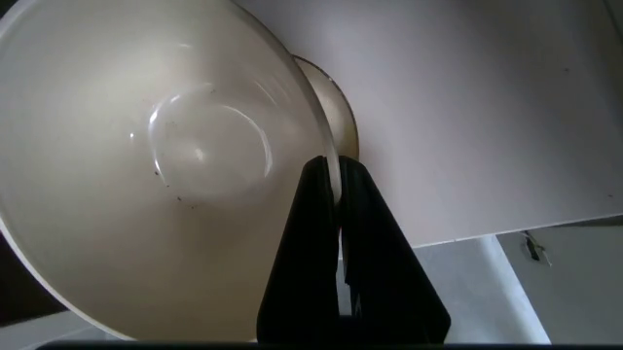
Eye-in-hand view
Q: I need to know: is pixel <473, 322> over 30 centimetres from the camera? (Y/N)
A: Y.
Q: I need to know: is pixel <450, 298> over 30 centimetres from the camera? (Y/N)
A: Y.
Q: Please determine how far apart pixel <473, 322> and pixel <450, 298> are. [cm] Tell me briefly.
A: roughly 5.1 centimetres
